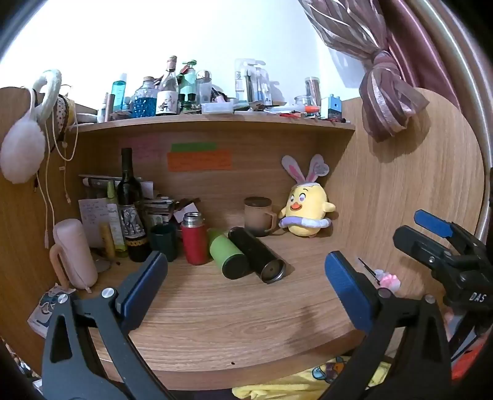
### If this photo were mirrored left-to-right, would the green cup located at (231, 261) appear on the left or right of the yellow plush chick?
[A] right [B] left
[A]

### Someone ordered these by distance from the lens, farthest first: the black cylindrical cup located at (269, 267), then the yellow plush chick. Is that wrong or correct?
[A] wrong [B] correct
[A]

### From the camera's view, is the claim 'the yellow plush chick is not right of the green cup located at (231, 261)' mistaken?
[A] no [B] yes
[B]

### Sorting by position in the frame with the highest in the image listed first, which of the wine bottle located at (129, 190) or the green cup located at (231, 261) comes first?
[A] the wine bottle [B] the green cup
[A]

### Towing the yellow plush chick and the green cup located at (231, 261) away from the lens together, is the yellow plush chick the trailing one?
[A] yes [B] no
[B]

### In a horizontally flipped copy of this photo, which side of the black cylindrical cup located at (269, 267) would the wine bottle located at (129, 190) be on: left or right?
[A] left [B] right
[B]

